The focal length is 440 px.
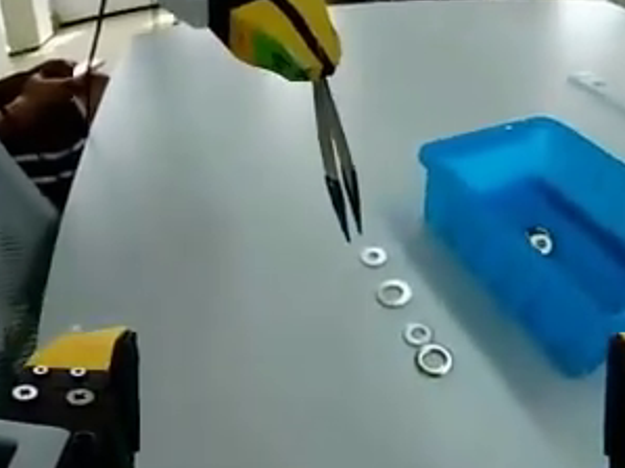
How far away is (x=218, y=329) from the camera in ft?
0.772

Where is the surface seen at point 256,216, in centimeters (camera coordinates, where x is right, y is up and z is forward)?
(-3.9, 1.2, 30.7)

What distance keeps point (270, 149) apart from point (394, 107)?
0.450ft

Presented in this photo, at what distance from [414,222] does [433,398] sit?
13.0cm

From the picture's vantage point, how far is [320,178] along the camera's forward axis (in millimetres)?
336

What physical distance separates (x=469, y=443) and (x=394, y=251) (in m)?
0.131

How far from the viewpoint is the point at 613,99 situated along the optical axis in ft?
1.360

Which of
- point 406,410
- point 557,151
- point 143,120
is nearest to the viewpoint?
point 406,410

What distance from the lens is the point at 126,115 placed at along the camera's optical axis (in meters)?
0.439

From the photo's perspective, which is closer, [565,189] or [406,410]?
[406,410]

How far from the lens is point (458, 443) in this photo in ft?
0.575

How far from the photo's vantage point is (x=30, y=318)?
26.1cm

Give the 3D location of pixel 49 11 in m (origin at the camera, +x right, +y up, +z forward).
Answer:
(-2.773, 2.022, 3.478)

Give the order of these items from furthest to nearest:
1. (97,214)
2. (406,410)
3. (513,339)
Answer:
(97,214), (513,339), (406,410)

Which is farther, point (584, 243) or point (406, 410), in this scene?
point (584, 243)

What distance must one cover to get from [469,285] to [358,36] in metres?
0.488

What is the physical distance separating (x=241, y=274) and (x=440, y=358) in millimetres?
124

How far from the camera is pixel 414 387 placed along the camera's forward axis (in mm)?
200

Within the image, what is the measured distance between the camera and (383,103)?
0.428m

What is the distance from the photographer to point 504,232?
208 mm

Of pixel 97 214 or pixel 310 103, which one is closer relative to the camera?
pixel 97 214

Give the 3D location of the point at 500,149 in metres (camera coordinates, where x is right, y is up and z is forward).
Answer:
(0.131, 0.057, 0.285)

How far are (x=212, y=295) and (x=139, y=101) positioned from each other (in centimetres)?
31.6
